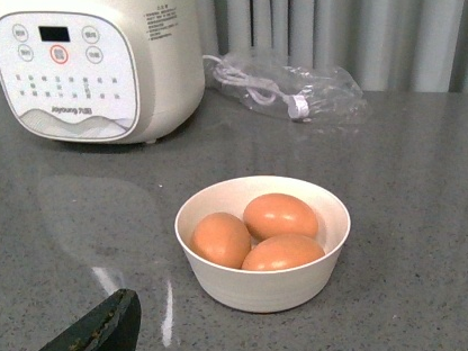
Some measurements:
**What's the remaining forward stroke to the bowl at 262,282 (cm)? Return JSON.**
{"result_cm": 13.2}

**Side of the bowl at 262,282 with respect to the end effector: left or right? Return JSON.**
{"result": "left"}

